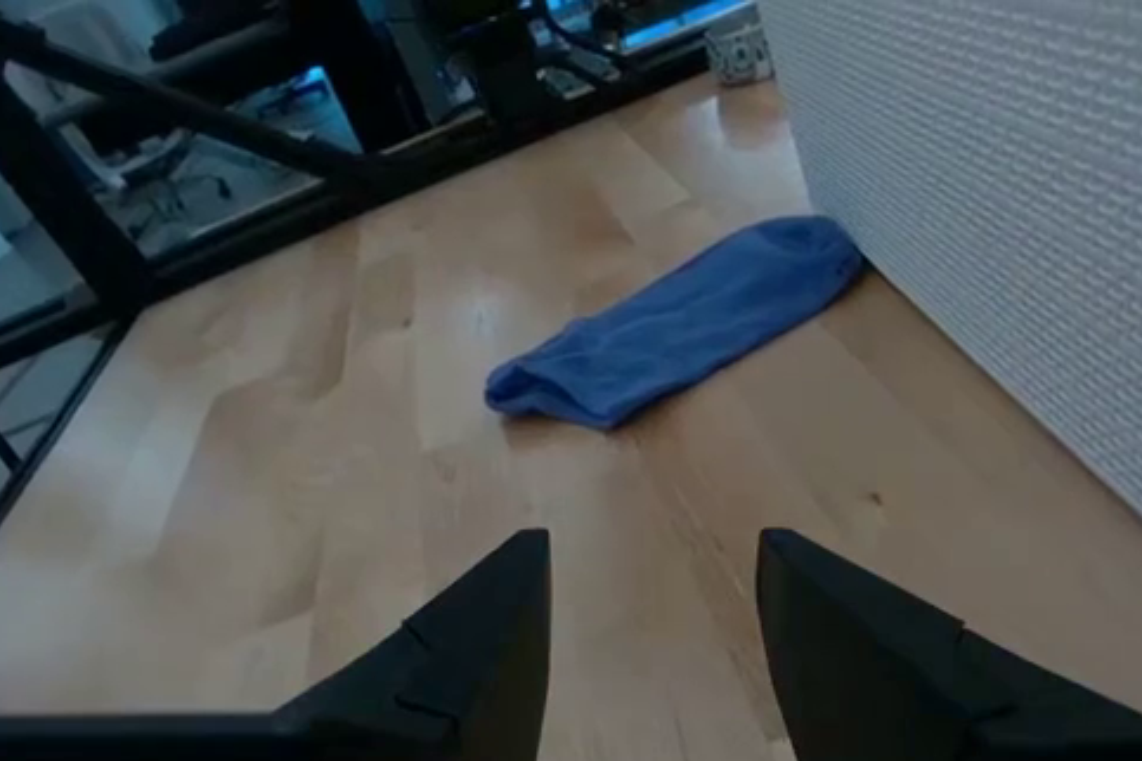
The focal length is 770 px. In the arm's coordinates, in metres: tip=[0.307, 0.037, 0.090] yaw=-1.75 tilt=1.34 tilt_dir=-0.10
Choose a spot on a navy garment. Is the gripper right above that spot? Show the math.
Navy garment: pixel (767, 280)
Going straight down, the gripper lands: below the picture
Error right in the picture ≈ 0.047 m
Error up in the picture ≈ 0.238 m
Picture right, in the arm's axes = (cos(yaw), sin(yaw)) = (cos(-1.75), sin(-1.75)) = (-0.178, -0.984)
Picture up, in the arm's axes = (-sin(yaw), cos(yaw)) = (0.984, -0.178)
Move = error right · picture right + error up · picture up = 0.047 · (-0.178, -0.984) + 0.238 · (0.984, -0.178) = (0.226, -0.089) m
New position = tip + move = (0.307, 0.037) + (0.226, -0.089) = (0.533, -0.052) m
Length of the move = √(0.226² + (-0.089)²) = 0.243 m
Lined up (within 0.02 m)? 0.243 ≥ 0.02, so no
